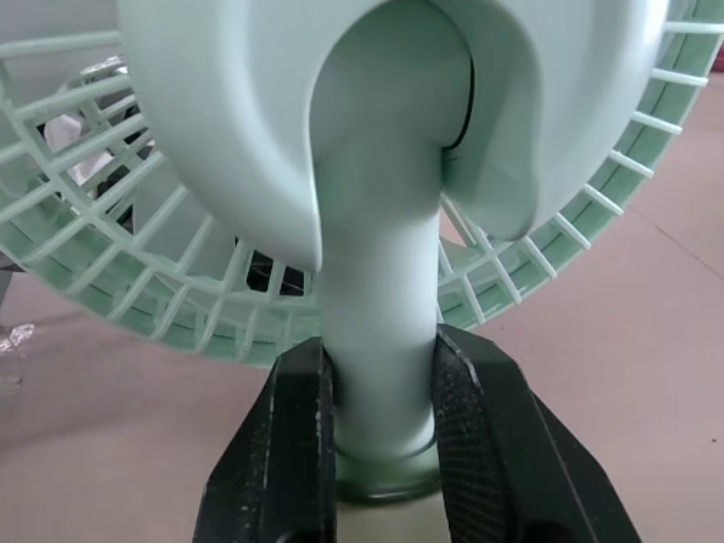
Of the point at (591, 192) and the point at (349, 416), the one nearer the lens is the point at (349, 416).
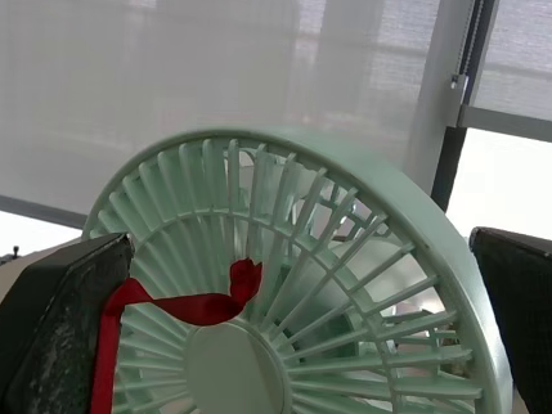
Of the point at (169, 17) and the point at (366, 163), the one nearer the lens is the point at (366, 163).
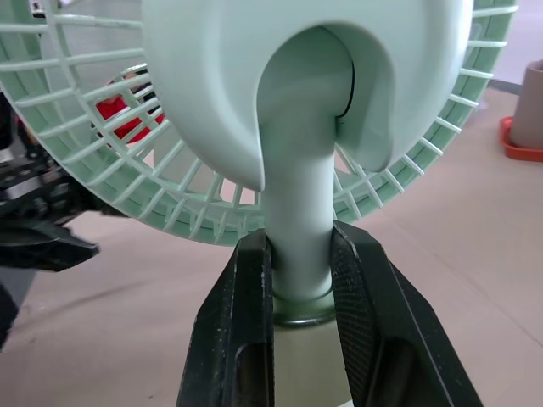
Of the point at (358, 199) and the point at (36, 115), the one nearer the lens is the point at (36, 115).
